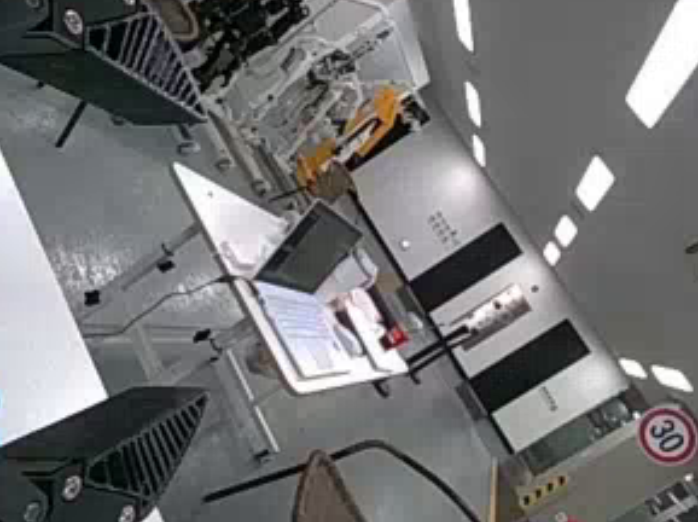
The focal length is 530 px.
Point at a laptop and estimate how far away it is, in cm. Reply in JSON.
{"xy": [312, 247], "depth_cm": 127.5}
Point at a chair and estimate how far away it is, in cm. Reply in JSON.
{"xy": [332, 508], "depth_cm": 150.3}
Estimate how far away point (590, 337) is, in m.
9.15
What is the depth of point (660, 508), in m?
8.90
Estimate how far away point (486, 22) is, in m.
5.33
